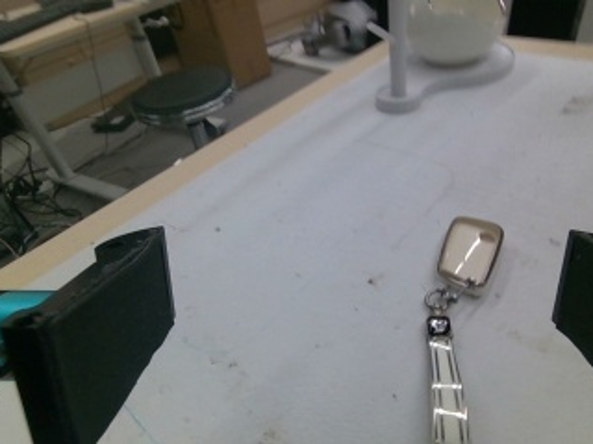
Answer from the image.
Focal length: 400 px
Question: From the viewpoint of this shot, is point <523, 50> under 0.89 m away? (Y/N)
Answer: Y

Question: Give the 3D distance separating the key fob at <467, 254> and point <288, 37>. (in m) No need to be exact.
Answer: 2.97 m

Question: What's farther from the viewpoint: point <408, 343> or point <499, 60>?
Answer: point <499, 60>

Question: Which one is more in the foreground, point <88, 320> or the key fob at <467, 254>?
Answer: point <88, 320>

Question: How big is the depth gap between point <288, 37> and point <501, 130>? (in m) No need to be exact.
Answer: 2.49 m

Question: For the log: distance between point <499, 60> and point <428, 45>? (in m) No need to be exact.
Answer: 0.11 m

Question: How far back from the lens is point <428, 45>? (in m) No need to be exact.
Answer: 0.52 m

